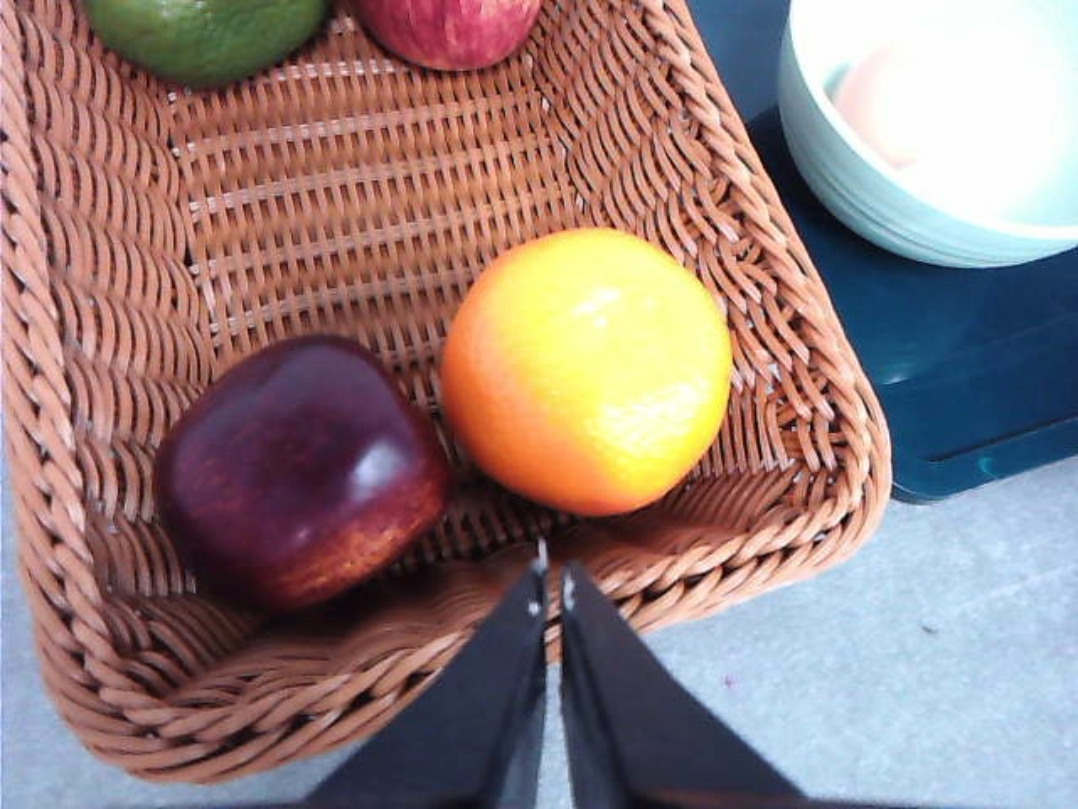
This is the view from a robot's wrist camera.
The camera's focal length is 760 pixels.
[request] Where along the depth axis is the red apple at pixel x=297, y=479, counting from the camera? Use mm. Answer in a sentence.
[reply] From the viewpoint of this photo, the red apple at pixel x=297, y=479 is 163 mm away.
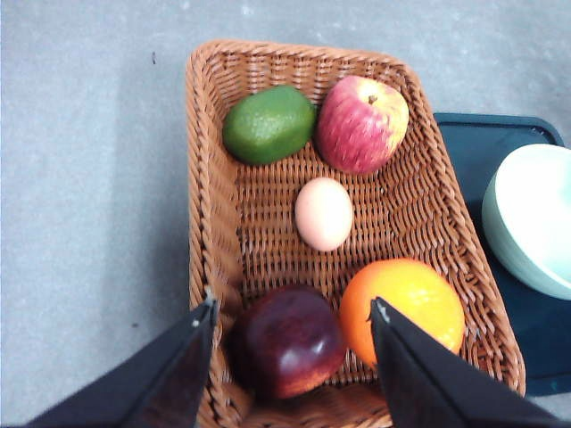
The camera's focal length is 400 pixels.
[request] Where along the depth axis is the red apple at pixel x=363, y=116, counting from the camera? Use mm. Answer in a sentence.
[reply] From the viewpoint of this photo, the red apple at pixel x=363, y=116 is 299 mm away.
